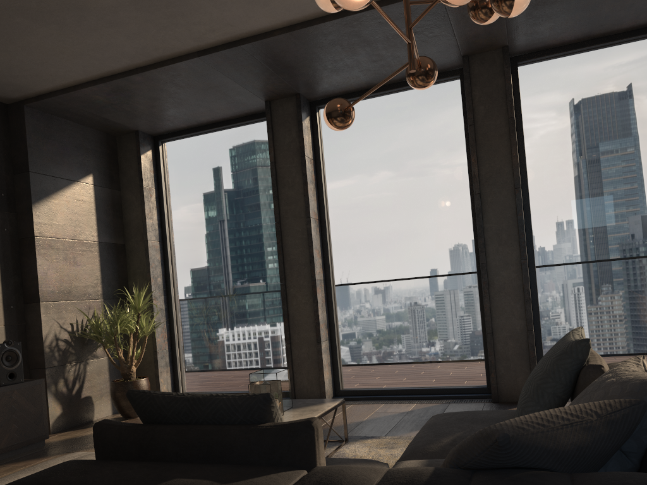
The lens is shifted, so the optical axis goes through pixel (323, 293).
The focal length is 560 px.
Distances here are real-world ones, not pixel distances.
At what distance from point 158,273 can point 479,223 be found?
11.4ft

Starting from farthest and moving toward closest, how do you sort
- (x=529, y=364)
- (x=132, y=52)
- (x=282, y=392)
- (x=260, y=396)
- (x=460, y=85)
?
(x=460, y=85)
(x=529, y=364)
(x=132, y=52)
(x=282, y=392)
(x=260, y=396)

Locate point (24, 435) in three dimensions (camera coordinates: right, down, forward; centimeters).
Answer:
(-237, 113, 443)

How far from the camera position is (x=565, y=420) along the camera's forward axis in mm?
1356

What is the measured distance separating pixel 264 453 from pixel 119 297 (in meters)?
4.97

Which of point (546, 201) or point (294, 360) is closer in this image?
point (546, 201)

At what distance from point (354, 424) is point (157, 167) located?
3728 mm

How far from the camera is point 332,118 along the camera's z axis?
129 inches

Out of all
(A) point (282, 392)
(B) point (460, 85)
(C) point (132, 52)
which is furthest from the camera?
(B) point (460, 85)

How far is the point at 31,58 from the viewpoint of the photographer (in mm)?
4300

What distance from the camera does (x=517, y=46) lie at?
4.73 meters

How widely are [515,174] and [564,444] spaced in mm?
3797

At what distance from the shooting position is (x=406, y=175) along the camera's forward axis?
17.5 feet

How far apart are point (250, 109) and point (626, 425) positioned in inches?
199

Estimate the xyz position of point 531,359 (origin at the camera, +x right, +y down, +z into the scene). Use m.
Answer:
(1.74, 0.55, 4.68)

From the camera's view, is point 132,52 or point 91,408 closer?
point 132,52

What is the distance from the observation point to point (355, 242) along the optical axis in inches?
217

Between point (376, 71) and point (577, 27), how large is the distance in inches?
65.1

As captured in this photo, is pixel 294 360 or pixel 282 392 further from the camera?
pixel 294 360

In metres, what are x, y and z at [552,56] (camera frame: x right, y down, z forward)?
(1.98, -2.06, 4.84)

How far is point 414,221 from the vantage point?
5305 mm

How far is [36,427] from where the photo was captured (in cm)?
454

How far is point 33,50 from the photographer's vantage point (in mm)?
4175
